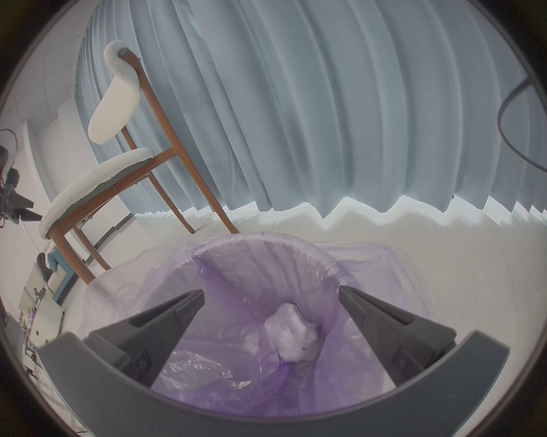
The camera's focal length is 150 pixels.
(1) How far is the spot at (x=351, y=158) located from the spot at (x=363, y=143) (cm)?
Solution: As the crow flies, the spot at (x=351, y=158) to the spot at (x=363, y=143) is 7.2 cm.
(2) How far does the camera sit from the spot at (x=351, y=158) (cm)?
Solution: The spot at (x=351, y=158) has a depth from the camera of 40.5 cm.
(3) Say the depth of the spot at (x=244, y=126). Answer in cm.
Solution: The spot at (x=244, y=126) lies at roughly 40.2 cm from the camera.
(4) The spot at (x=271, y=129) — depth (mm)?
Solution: Measured from the camera, the spot at (x=271, y=129) is 413 mm away.
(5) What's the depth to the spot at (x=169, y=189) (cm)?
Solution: The range from the camera to the spot at (x=169, y=189) is 86.2 cm.
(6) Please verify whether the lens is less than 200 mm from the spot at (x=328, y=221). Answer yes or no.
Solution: No
